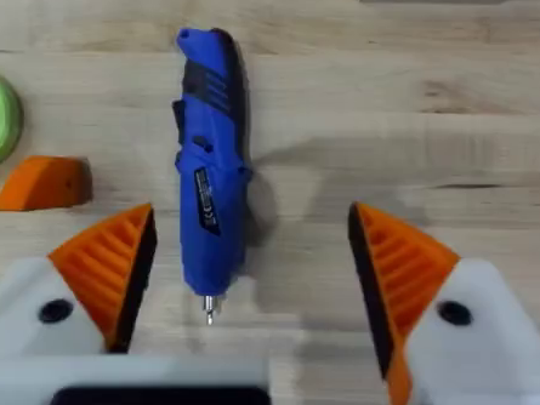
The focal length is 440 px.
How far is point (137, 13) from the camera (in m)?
0.37
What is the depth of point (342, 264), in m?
0.36
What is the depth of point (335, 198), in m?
0.36
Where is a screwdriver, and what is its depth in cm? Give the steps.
Position in the image: (211, 163)
Opposite edges: (206, 29), (220, 297)
Span in the image = sqrt((220 - 206)^2 + (297 - 29)^2) = 268 px
Physical span ≈ 20.1 cm
Distance = focal length * physical span / span in the image = 440 * 20.1 / 268 = 33.0 cm
